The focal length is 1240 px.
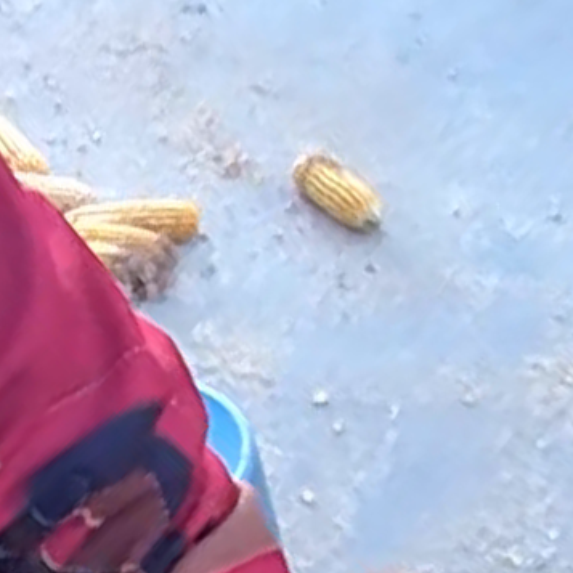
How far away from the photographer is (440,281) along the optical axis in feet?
4.50

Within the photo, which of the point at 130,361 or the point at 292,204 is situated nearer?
the point at 130,361

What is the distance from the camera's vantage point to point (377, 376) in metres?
1.22

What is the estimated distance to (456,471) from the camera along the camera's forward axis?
1108mm

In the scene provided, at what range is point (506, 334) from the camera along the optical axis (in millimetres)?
1267

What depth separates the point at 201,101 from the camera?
5.785 feet

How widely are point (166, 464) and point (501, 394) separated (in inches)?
36.14

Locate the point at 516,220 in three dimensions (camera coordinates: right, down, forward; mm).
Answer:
(273, -78, 1482)

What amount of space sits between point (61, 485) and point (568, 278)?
1.16 m

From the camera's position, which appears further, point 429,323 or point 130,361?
point 429,323

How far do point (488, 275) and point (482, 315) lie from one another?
5.5 cm

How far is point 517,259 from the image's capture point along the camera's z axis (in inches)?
54.76

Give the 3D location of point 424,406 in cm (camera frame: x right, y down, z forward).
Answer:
(12.8, 11.2, 115.0)

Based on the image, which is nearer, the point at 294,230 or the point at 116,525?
the point at 116,525

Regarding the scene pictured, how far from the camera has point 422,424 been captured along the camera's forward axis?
1144mm

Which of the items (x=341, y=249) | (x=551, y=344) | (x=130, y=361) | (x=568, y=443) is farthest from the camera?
(x=341, y=249)

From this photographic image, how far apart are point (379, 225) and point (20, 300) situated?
1.23 m

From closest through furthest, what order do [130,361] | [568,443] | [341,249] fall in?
[130,361], [568,443], [341,249]

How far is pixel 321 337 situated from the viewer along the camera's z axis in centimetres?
130.7

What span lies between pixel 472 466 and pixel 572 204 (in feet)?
1.59

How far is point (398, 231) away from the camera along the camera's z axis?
147.1cm

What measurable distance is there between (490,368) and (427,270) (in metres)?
0.24

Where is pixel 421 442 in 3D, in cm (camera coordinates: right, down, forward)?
(12.4, 14.3, 113.2)
